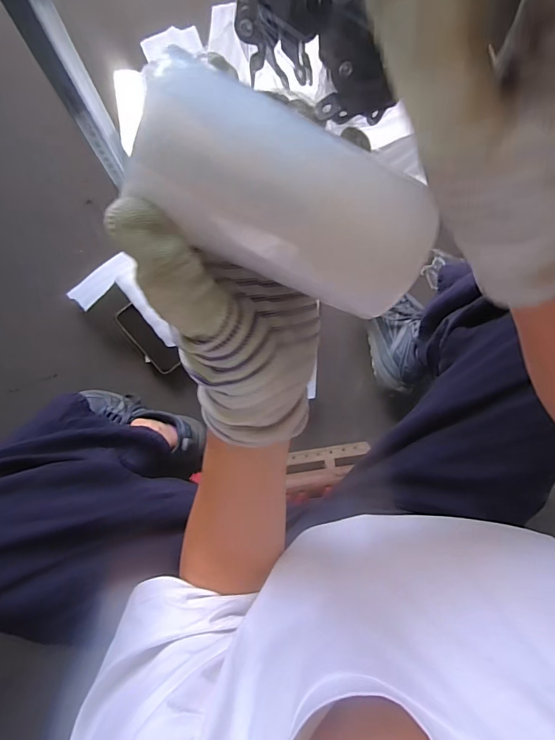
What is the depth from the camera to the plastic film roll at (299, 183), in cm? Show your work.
Opposite edges: (140, 122), (420, 272)
Real span across the view ~ 10.8 cm
Span in the image = sqrt((420 - 140)**2 + (272 - 122)**2) = 318 px
Focal length ~ 410 px
Depth = focal length * real span / span in the image = 410 * 10.8 / 318 = 13.9 cm
